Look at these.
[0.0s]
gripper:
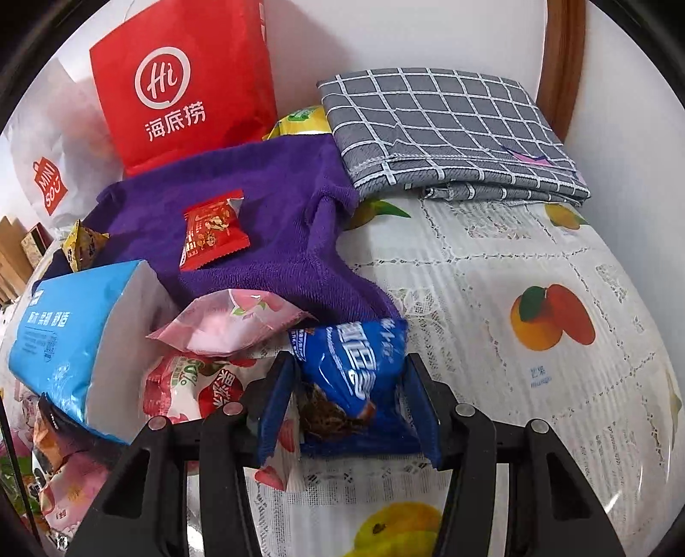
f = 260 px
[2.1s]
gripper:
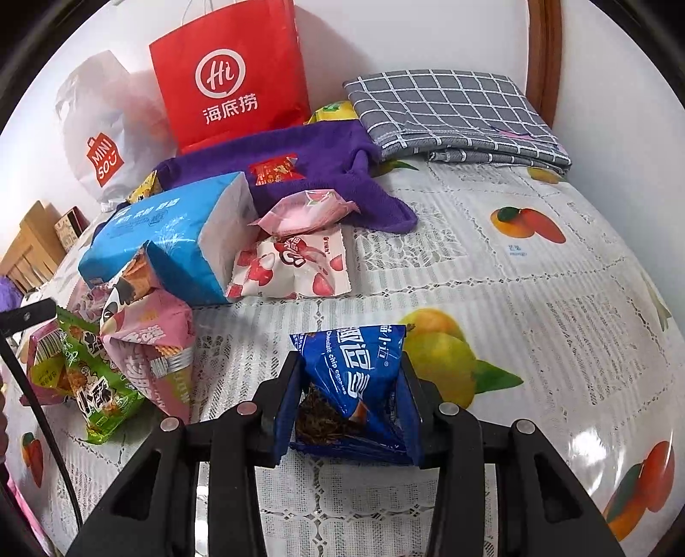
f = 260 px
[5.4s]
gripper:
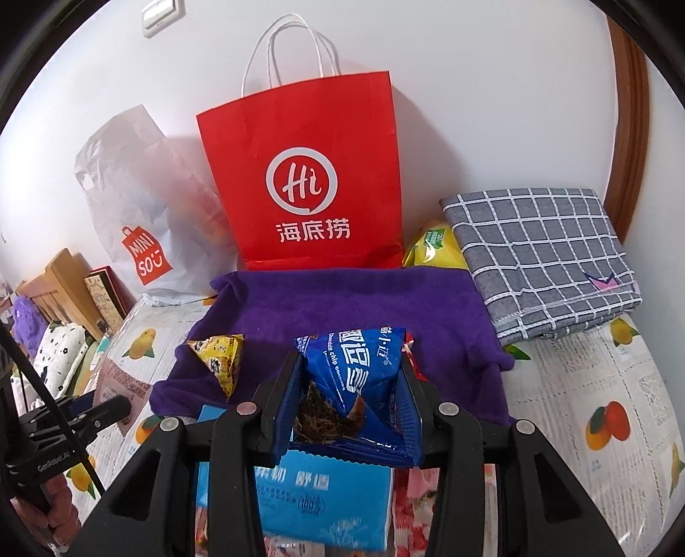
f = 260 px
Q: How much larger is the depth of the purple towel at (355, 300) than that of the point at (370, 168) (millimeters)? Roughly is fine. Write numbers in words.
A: seventy-three millimetres
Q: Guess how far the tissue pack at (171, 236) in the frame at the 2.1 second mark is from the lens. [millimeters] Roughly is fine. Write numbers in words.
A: one hundred twenty-six millimetres
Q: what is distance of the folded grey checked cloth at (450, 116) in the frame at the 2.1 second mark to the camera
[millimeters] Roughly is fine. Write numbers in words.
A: three hundred four millimetres
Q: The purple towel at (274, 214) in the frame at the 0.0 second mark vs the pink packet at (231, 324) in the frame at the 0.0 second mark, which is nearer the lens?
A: the pink packet
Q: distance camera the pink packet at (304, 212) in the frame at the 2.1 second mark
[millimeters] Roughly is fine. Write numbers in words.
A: one hundred seventy-one millimetres
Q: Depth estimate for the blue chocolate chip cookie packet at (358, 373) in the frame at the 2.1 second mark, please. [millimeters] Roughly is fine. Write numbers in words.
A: ninety-nine millimetres
